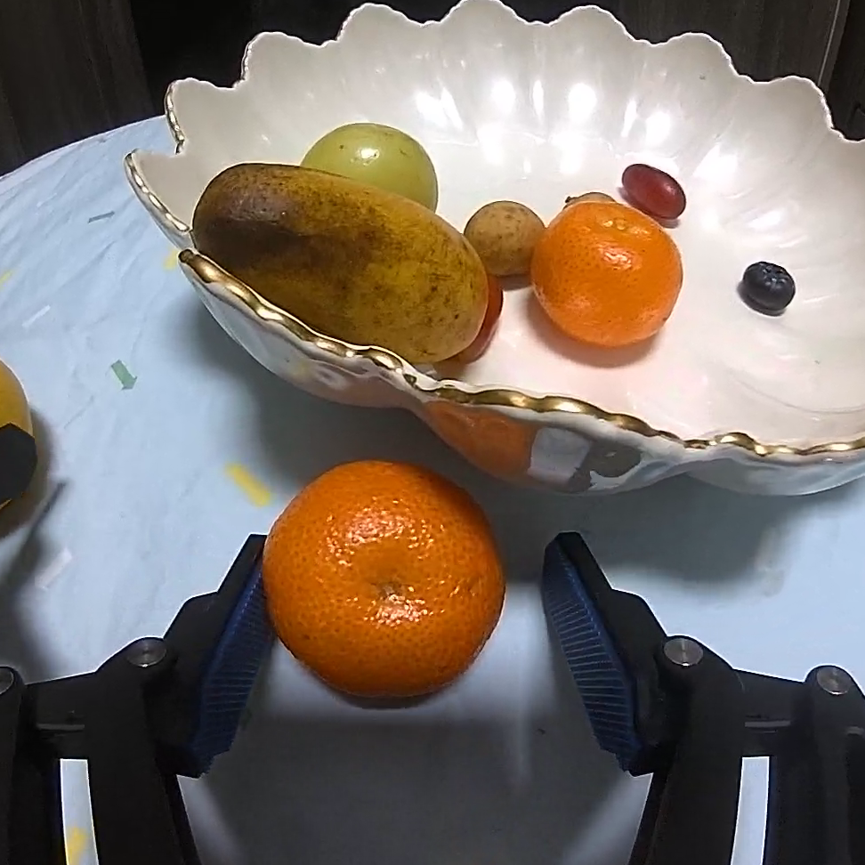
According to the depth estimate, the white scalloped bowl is 24.9 cm from the camera.
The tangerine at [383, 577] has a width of 4.5 cm.
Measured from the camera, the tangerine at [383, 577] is 9.0 cm away.
